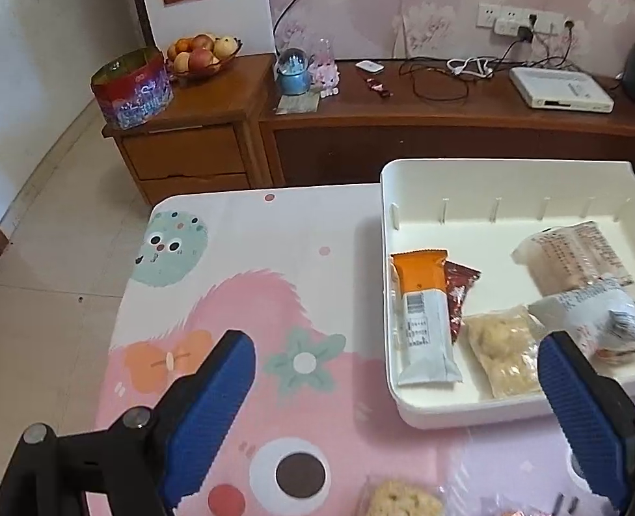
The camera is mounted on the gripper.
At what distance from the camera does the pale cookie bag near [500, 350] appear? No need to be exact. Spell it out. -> Thirty centimetres
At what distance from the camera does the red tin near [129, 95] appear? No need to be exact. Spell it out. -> Ninety-seven centimetres
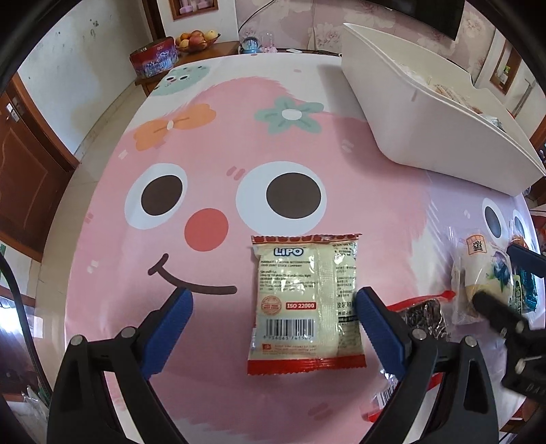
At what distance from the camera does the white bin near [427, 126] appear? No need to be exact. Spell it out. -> Eleven centimetres
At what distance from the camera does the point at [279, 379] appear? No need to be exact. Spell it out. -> Eleven centimetres
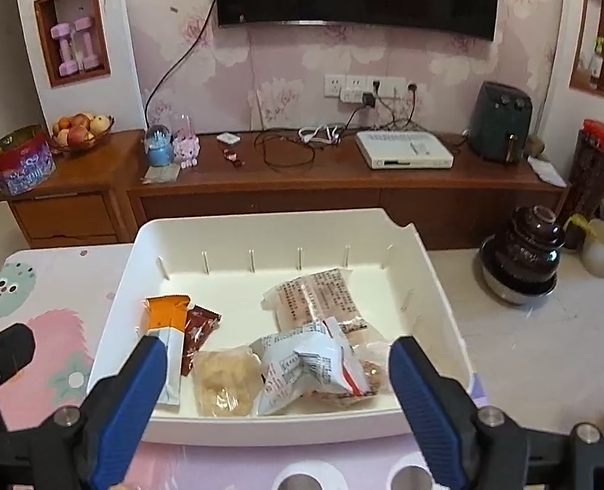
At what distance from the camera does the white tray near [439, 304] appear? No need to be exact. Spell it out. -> Thirty-three centimetres
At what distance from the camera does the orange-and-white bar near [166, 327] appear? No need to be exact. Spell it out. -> Thirty-six centimetres
